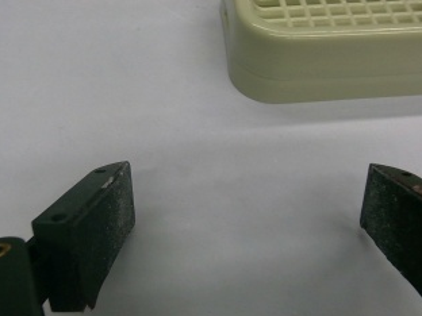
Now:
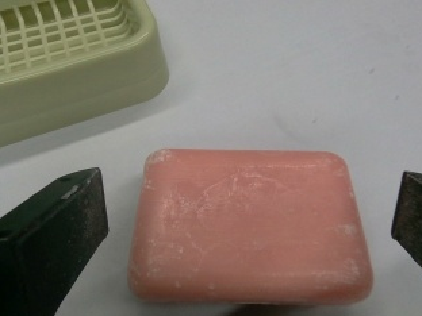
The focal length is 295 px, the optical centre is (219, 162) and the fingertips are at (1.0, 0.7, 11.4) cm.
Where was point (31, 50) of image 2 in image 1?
[354, 6]
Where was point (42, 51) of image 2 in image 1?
[364, 10]
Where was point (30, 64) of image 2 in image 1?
[354, 21]
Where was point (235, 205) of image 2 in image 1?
out of view
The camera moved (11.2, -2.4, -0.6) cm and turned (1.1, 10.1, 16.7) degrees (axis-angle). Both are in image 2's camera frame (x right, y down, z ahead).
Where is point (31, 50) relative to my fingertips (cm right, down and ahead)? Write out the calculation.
In image 1: (354, 6)
Lens distortion: small
Corrected for the turn = (354, 6) rotated by (-1.1, -10.1, -16.7) degrees = (249, -3)
Shift in x = 249 − 31 = 218 px
Pixels from centre = 249 − 219 = 30 px
Depth = (focal length × move right − pixels from centre × move ahead) / shift = (295 × 11.2 − 30 × (-0.6)) / 218 = (3304 − (-18)) / 218 = 3322 / 218 = 15.2 cm
Right of the camera = (x − centre x) × depth / focal length = (31 − 219) × 15.2 / 295 = -9.7 cm
Down from the camera = (y − centre y) × depth / focal length = (50 − 162) × 15.2 / 295 = -5.8 cm
From the fingertips = (right, down, depth) − fingertips = (-9.7, -5.8, 15.2) − (1.0, 0.7, 11.4) = (-10.7, -6.5, 3.8) cm
Would the fingertips close on that exact spot? no
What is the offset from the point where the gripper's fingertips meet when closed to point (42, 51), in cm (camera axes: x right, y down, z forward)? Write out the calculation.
In image 1: (364, 10)
Lens distortion: small
Corrected for the turn = (364, 10) rotated by (-1.1, -10.1, -16.7) degrees = (259, -1)
Shift in x = 259 − 42 = 217 px
Pixels from centre = 259 − 219 = 40 px
Depth = (focal length × move right − pixels from centre × move ahead) / shift = (295 × 11.2 − 40 × (-0.6)) / 217 = (3304 − (-24)) / 217 = 3328 / 217 = 15.3 cm
Right of the camera = (x − centre x) × depth / focal length = (42 − 219) × 15.3 / 295 = -9.2 cm
Down from the camera = (y − centre y) × depth / focal length = (51 − 162) × 15.3 / 295 = -5.8 cm
From the fingertips = (right, down, depth) − fingertips = (-9.2, -5.8, 15.3) − (1.0, 0.7, 11.4) = (-10.2, -6.5, 3.9) cm
Would the fingertips close on that exact spot? no
